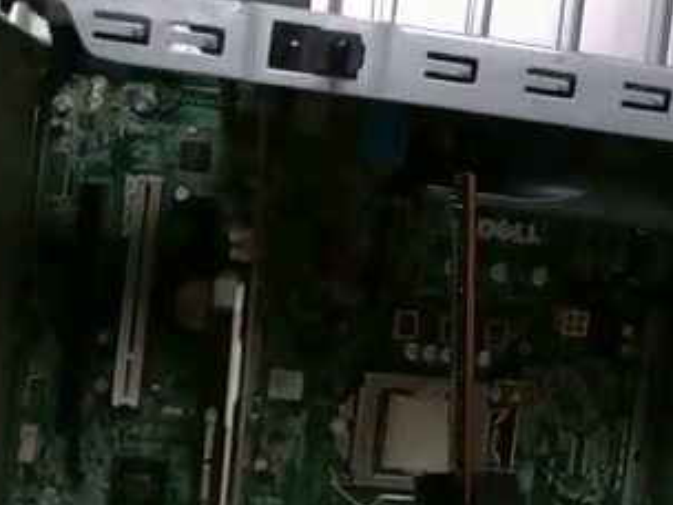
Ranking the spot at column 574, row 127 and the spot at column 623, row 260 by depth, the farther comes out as the spot at column 623, row 260.
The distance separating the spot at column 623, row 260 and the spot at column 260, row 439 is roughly 164 millimeters.
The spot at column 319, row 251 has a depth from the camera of 347 millimeters.
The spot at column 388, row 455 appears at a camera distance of 350 millimeters.
